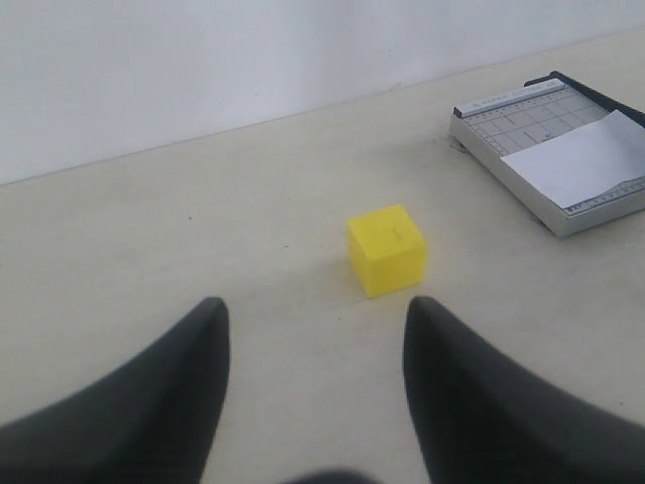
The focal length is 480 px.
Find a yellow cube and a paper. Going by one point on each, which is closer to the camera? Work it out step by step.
Yellow cube: pixel (388, 247), depth ≈ 46.8 cm
Paper: pixel (574, 166), depth ≈ 56.3 cm
Depths: 46.8 < 56.3
Closer: yellow cube
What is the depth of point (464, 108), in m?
0.65
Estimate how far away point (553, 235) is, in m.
0.54
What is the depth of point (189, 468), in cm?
9.4
